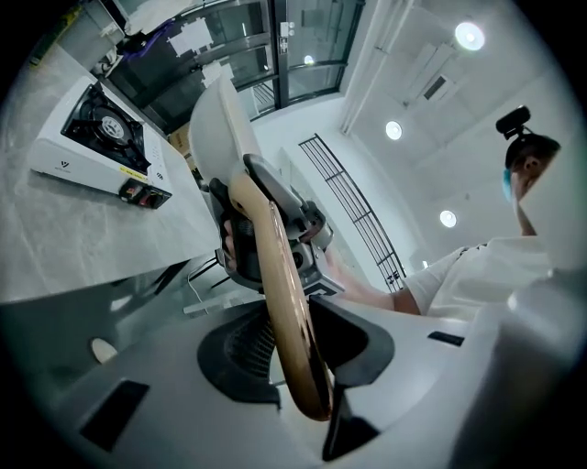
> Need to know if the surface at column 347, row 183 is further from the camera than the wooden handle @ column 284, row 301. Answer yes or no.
yes
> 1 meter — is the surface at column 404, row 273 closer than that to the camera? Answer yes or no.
no
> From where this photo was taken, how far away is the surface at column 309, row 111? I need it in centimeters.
The surface at column 309, row 111 lies at roughly 287.5 centimeters from the camera.
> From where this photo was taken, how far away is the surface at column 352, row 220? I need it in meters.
In camera coordinates, the surface at column 352, row 220 has a depth of 3.801 meters.
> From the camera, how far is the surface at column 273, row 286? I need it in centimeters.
Along the camera's viewing axis, the surface at column 273, row 286 is 8.8 centimeters out.
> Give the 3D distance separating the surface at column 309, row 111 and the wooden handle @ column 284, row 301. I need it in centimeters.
A straight line from the surface at column 309, row 111 to the wooden handle @ column 284, row 301 would be 427.8 centimeters long.
